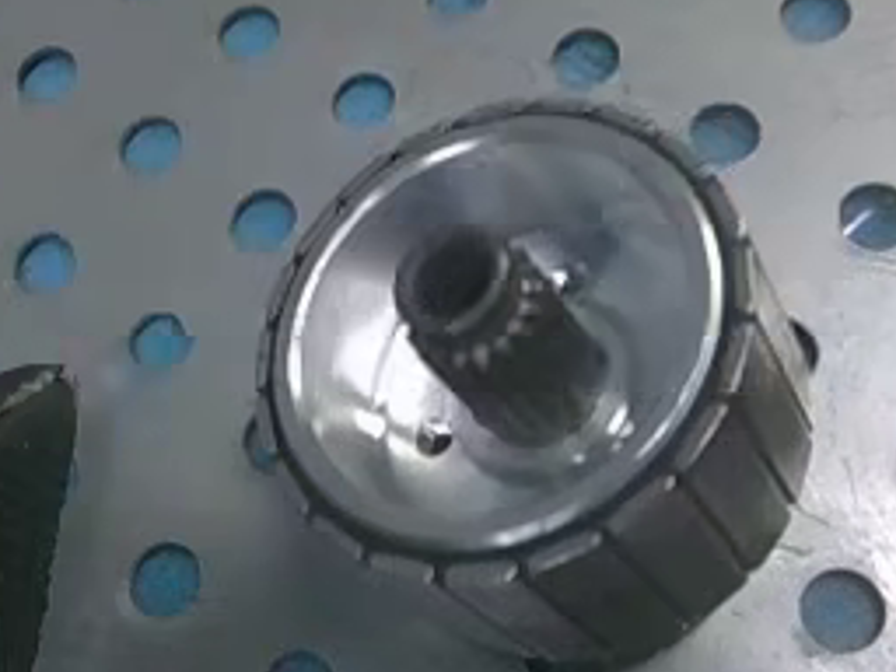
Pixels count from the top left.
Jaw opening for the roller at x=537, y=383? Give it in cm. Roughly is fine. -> 3 cm
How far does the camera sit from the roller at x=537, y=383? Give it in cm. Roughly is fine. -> 8 cm
